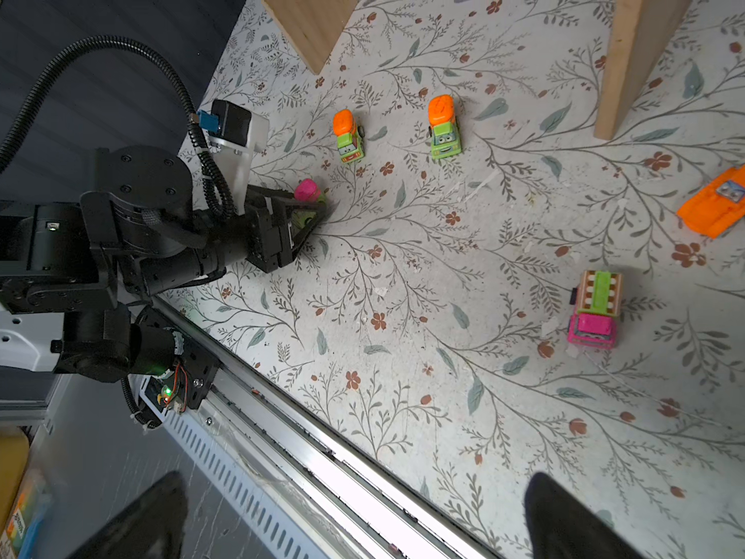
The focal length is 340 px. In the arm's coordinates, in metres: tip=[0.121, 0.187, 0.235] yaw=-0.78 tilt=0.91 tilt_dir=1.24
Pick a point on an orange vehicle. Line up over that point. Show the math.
Orange vehicle: at (734, 195)
Where the gripper would land: (486, 439)
Error right in the image ≈ 0.177 m
Error up in the image ≈ 0.145 m
Image right, in the arm's axes = (cos(yaw), sin(yaw)) = (cos(-0.78), sin(-0.78)) = (0.711, -0.703)
Image up, in the arm's axes = (-sin(yaw), cos(yaw)) = (0.703, 0.711)
Move = error right × image right + error up × image up = 0.177 × (0.711, -0.703) + 0.145 × (0.703, 0.711) = (0.228, -0.021) m
New position = tip + move = (0.121, 0.187) + (0.228, -0.021) = (0.349, 0.166) m
Distance to move = √(0.228² + (-0.021)²) = 0.229 m
Lined up before moving (within 0.02 m)? 0.229 ≥ 0.02, so no
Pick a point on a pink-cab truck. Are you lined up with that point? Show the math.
Pink-cab truck: at (595, 298)
Where the gripper would land: (486, 439)
Error right in the image ≈ 0.090 m
Error up in the image ≈ 0.092 m
Image right, in the arm's axes = (cos(yaw), sin(yaw)) = (cos(-0.78), sin(-0.78)) = (0.711, -0.703)
Image up, in the arm's axes = (-sin(yaw), cos(yaw)) = (0.703, 0.711)
Move = error right × image right + error up × image up = 0.090 × (0.711, -0.703) + 0.092 × (0.703, 0.711) = (0.129, 0.002) m
New position = tip + move = (0.121, 0.187) + (0.129, 0.002) = (0.250, 0.189) m
Distance to move = √(0.129² + 0.002²) = 0.129 m
Lined up (within 0.02 m)? 0.129 ≥ 0.02, so no
